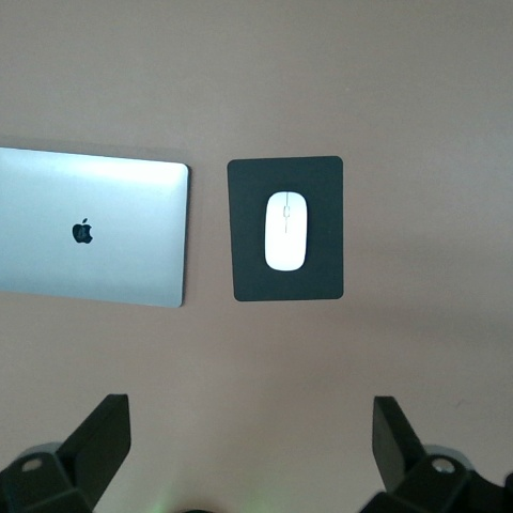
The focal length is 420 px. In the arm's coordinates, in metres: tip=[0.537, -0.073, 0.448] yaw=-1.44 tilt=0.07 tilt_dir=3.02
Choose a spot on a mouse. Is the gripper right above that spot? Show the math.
Mouse: pixel (284, 229)
Going straight down, the gripper lands at: (275, 257)
Offset right in the image: about 0.014 m
Offset up in the image: about 0.040 m
Image right, in the arm's axes = (cos(yaw), sin(yaw)) = (cos(-1.44), sin(-1.44)) = (0.130, -0.991)
Image up, in the arm's axes = (-sin(yaw), cos(yaw)) = (0.991, 0.130)
Move = offset right * image right + offset up * image up = 0.014 * (0.130, -0.991) + 0.040 * (0.991, 0.130) = (0.041, -0.009) m
Target = tip + move = (0.537, -0.073) + (0.041, -0.009) = (0.578, -0.082) m
Distance to move = sqrt(0.041^2 + (-0.009)^2) = 0.042 m
Lined up (within 0.02 m)? 0.042 >= 0.02, so no
